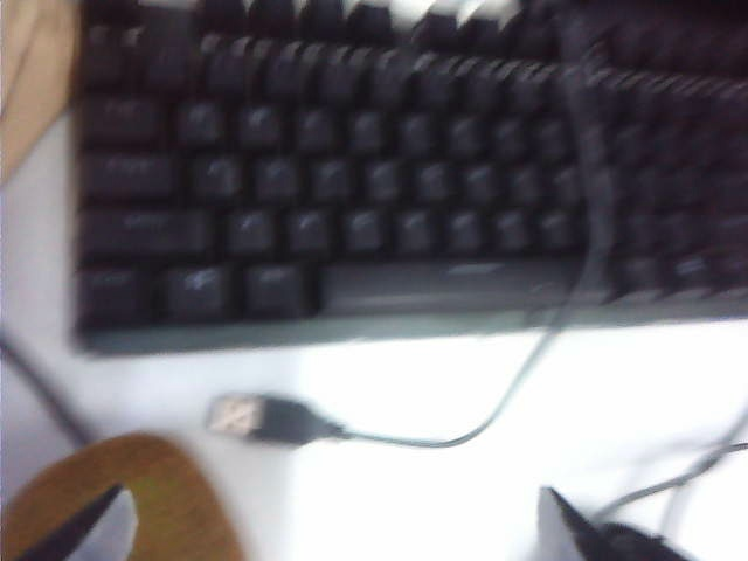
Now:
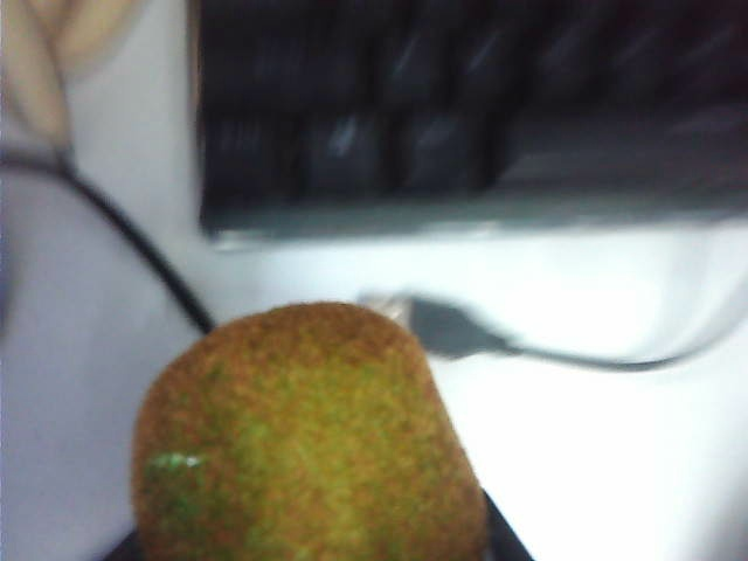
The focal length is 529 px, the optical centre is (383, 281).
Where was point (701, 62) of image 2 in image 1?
[468, 225]
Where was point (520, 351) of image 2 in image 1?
[352, 436]
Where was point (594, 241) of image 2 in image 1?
[410, 346]
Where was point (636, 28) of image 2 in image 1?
[422, 200]
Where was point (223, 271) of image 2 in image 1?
[93, 378]
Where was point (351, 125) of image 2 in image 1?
[205, 267]
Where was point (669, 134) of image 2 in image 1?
[446, 276]
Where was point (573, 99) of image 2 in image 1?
[377, 250]
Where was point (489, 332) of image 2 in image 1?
[326, 422]
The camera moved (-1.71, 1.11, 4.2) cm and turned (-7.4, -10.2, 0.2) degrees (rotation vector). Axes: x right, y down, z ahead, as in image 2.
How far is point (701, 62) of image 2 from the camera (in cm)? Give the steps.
Match in image 1: (468, 225)
Lens distortion: small
Without the rotation = (468, 225) rotated by (7.4, 10.2, -0.2) degrees = (572, 150)
Parallax in x = 572 − 701 = -129 px
Pixels from centre = 572 − 383 = 189 px
Depth = (focal length × move right − pixels from centre × move ahead) ÷ parallax = (529 × (-1.71) − 189 × 4.2) ÷ (-129) = (-904.59 − 793.8) ÷ (-129) = -1698.39 ÷ (-129) = 13.2 cm
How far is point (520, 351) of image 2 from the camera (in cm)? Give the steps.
Match in image 1: (352, 436)
Lens distortion: small
Without the rotation = (352, 436) rotated by (7.4, 10.2, -0.2) degrees = (447, 365)
Parallax in x = 447 − 520 = -73 px
Pixels from centre = 447 − 383 = 64 px
Depth = (focal length × move right − pixels from centre × move ahead) ÷ parallax = (529 × (-1.71) − 64 × 4.2) ÷ (-73) = (-904.59 − 268.8) ÷ (-73) = -1173.39 ÷ (-73) = 16.1 cm
